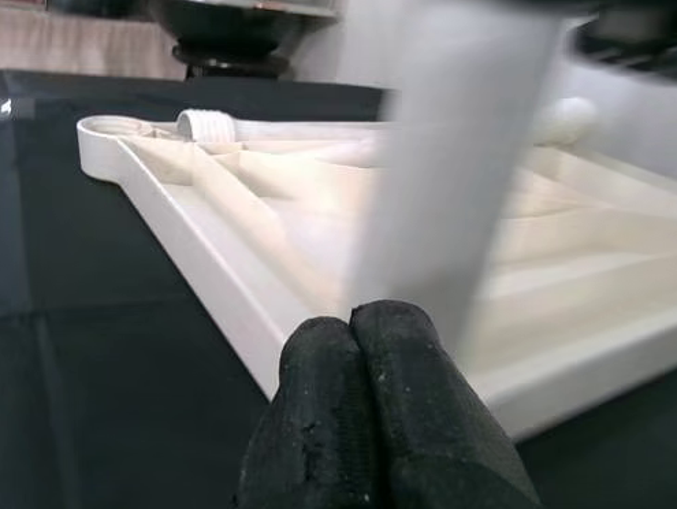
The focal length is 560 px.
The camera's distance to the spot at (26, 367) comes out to 22 centimetres.
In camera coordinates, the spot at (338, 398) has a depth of 7 centimetres.
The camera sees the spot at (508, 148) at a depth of 12 centimetres.
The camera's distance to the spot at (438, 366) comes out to 7 centimetres.
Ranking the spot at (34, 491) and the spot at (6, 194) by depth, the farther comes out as the spot at (6, 194).
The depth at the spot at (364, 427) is 7 centimetres.
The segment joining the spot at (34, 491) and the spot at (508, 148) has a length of 17 centimetres.
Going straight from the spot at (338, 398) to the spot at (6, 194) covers 36 centimetres.
